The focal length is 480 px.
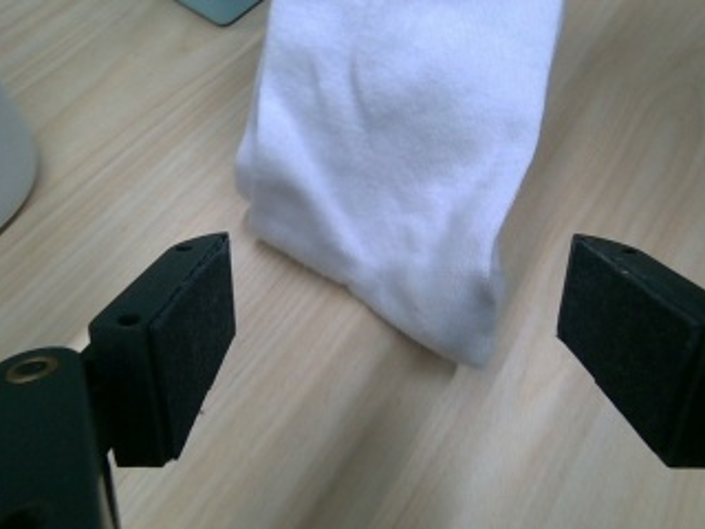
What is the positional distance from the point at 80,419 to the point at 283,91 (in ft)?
0.34

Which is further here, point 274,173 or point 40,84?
point 40,84

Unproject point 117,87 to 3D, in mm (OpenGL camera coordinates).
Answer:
(-88, 67, -182)

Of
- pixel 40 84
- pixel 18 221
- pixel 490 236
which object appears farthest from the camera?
pixel 40 84

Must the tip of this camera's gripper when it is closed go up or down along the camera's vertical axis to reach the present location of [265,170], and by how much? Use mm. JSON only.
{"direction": "up", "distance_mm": 29}

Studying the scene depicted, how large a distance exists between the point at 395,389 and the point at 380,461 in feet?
0.07

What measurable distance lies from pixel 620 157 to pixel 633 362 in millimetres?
140

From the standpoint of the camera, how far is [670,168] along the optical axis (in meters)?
0.19

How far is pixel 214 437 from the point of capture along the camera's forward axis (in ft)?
0.44

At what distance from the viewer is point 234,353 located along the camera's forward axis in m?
0.14

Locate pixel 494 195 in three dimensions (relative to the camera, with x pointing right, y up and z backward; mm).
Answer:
(38, 19, -128)

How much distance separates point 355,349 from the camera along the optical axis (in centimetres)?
14.9

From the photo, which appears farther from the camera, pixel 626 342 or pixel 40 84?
pixel 40 84

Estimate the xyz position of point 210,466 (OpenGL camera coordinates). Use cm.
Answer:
(-3.9, -5.5, -13.1)

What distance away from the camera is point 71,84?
0.18 metres

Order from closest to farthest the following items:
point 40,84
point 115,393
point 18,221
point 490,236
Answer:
point 115,393
point 490,236
point 18,221
point 40,84

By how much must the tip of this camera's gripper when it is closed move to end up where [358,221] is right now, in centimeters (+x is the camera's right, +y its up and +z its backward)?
(-1.1, 1.5, -3.1)

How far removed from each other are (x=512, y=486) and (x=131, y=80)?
0.19 meters

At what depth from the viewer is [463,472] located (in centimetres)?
13.6

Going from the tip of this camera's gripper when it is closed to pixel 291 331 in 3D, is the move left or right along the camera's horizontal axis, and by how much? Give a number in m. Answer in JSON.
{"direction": "left", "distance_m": 0.032}

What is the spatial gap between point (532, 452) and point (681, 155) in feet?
0.47

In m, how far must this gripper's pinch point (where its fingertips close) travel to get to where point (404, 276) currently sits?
0.03

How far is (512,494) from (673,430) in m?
0.07

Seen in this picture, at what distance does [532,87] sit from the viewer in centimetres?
13.0

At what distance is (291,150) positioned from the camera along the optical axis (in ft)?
0.45

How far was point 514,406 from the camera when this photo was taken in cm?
14.6

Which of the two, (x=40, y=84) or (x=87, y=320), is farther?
(x=40, y=84)
